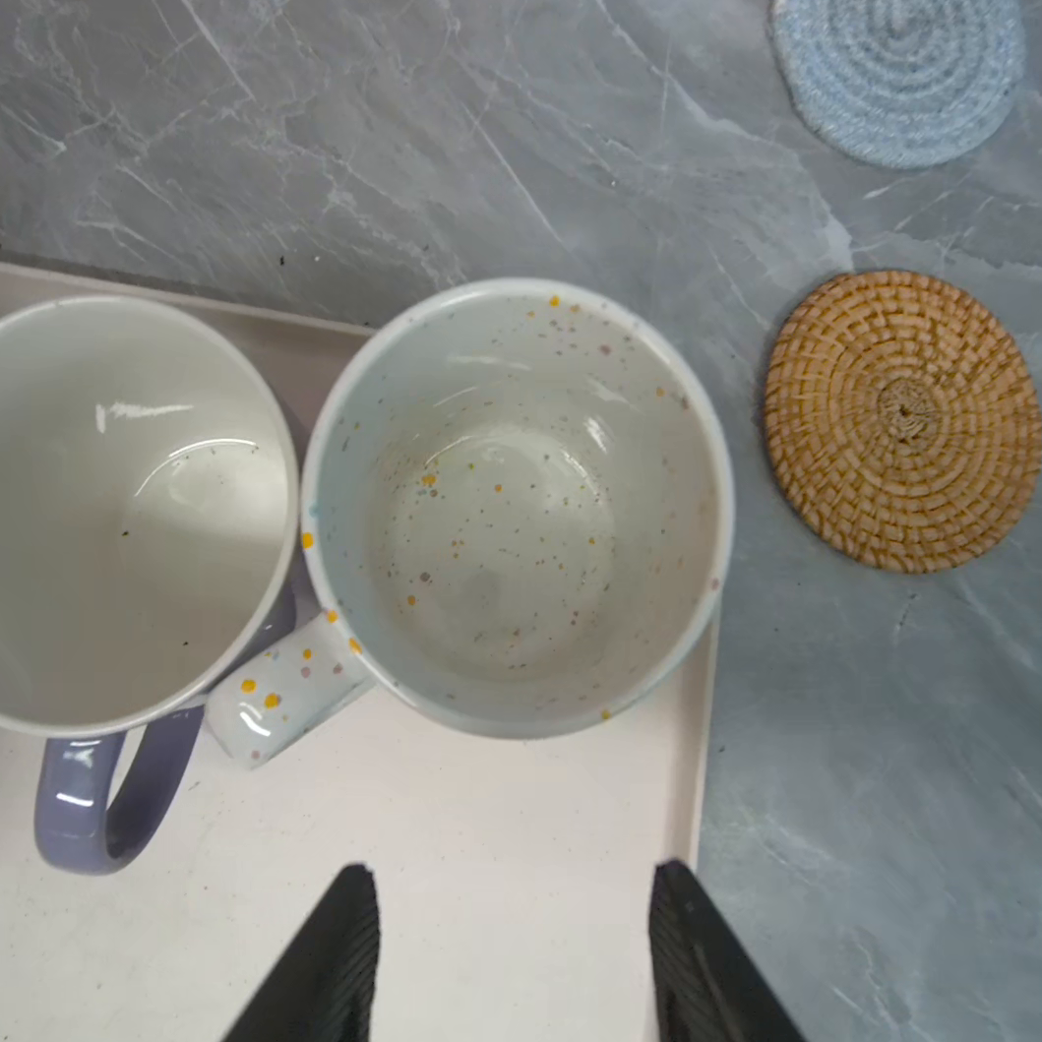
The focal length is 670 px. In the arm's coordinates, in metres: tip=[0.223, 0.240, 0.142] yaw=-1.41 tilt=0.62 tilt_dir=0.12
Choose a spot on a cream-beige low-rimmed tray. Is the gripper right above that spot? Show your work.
Cream-beige low-rimmed tray: at (53, 995)
Spot straight below the gripper: (494, 741)
Error right in the picture: about -0.135 m
Error up in the picture: about -0.068 m
Picture right, in the arm's axes = (cos(yaw), sin(yaw)) = (cos(-1.41), sin(-1.41)) = (0.160, -0.987)
Picture up, in the arm's axes = (-sin(yaw), cos(yaw)) = (0.987, 0.160)
Move = error right * picture right + error up * picture up = -0.135 * (0.160, -0.987) + (-0.068) * (0.987, 0.160) = (-0.089, 0.122) m
Goal = tip + move = (0.223, 0.240) + (-0.089, 0.122) = (0.134, 0.362) m
Length of the move = sqrt((-0.089)^2 + 0.122^2) = 0.151 m
Lined up (within 0.02 m)? 0.151 >= 0.02, so no
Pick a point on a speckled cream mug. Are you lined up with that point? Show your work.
Speckled cream mug: at (519, 470)
Spot straight below the gripper: (494, 741)
Error right in the picture: about 0.008 m
Error up in the picture: about 0.084 m
Picture right, in the arm's axes = (cos(yaw), sin(yaw)) = (cos(-1.41), sin(-1.41)) = (0.160, -0.987)
Picture up, in the arm's axes = (-sin(yaw), cos(yaw)) = (0.987, 0.160)
Move = error right * picture right + error up * picture up = 0.008 * (0.160, -0.987) + 0.084 * (0.987, 0.160) = (0.084, 0.006) m
Goal = tip + move = (0.223, 0.240) + (0.084, 0.006) = (0.307, 0.246) m
Length of the move = sqrt(0.084^2 + 0.006^2) = 0.084 m
Lined up (within 0.02 m)? 0.084 >= 0.02, so no
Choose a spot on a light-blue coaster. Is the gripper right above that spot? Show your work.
Light-blue coaster: at (899, 39)
Spot straight below the gripper: (494, 741)
Error right in the picture: about 0.163 m
Error up in the picture: about 0.253 m
Picture right, in the arm's axes = (cos(yaw), sin(yaw)) = (cos(-1.41), sin(-1.41)) = (0.160, -0.987)
Picture up, in the arm's axes = (-sin(yaw), cos(yaw)) = (0.987, 0.160)
Move = error right * picture right + error up * picture up = 0.163 * (0.160, -0.987) + 0.253 * (0.987, 0.160) = (0.276, -0.120) m
Goal = tip + move = (0.223, 0.240) + (0.276, -0.120) = (0.499, 0.120) m
Length of the move = sqrt(0.276^2 + (-0.120)^2) = 0.301 m
Lined up (within 0.02 m)? 0.301 >= 0.02, so no
